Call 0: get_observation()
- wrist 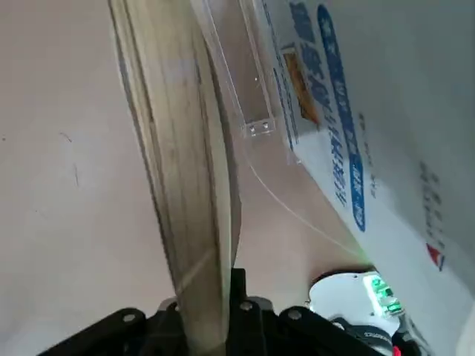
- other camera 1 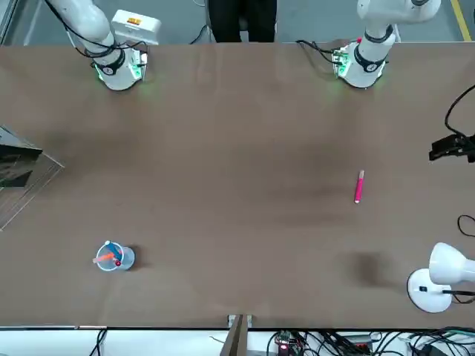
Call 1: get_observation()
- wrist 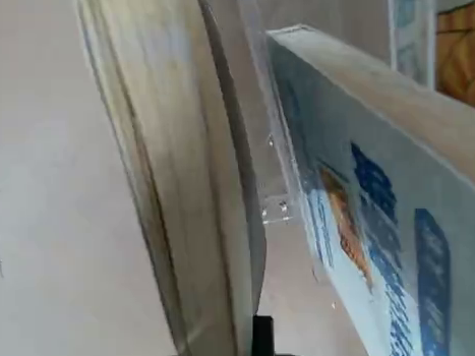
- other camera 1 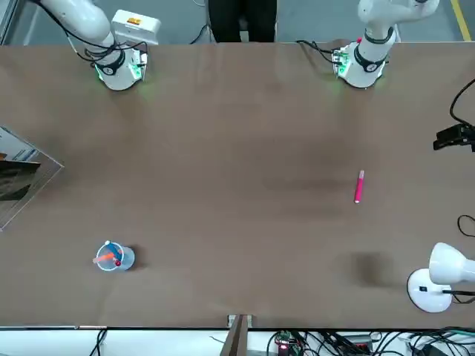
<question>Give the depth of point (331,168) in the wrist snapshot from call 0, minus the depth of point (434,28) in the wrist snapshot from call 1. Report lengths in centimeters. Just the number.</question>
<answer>9.3</answer>
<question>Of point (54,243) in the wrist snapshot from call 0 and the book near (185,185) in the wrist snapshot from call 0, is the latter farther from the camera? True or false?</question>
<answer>false</answer>
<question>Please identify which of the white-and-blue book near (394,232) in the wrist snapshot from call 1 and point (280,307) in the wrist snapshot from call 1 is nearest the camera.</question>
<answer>white-and-blue book near (394,232) in the wrist snapshot from call 1</answer>
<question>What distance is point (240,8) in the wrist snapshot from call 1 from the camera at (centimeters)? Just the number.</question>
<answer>28.7</answer>
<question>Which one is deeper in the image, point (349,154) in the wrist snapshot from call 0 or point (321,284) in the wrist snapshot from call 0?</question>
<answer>point (321,284) in the wrist snapshot from call 0</answer>
